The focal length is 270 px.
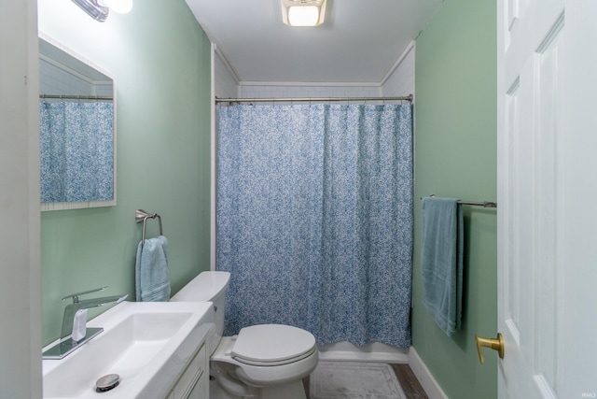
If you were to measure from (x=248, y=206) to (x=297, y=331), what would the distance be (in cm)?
95

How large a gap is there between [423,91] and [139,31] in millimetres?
1681

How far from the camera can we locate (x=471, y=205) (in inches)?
49.7

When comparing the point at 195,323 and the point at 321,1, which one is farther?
the point at 321,1

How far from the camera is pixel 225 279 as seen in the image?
1586 millimetres

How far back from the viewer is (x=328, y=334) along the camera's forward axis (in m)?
2.10

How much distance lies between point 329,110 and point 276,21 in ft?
2.25

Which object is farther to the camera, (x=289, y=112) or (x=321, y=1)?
(x=289, y=112)

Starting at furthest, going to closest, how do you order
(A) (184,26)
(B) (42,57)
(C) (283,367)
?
(A) (184,26) → (C) (283,367) → (B) (42,57)

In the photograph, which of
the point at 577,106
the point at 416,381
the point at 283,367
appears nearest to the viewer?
the point at 577,106

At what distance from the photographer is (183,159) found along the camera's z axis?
1586mm

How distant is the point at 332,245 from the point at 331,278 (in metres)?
0.26

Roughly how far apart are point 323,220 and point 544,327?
165 cm

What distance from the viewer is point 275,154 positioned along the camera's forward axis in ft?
6.86

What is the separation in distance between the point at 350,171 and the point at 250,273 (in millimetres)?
1089

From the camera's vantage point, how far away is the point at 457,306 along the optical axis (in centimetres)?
133

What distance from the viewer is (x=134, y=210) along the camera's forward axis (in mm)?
1136

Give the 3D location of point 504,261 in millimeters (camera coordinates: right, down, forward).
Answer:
(483, 145, 640)

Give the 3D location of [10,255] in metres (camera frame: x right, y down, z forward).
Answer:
(-0.29, 0.06, 0.28)

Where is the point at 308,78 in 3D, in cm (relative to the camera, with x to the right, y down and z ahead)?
(9, -116, 261)

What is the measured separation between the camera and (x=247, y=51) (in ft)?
7.10

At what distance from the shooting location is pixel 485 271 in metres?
1.19

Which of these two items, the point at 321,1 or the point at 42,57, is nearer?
the point at 42,57
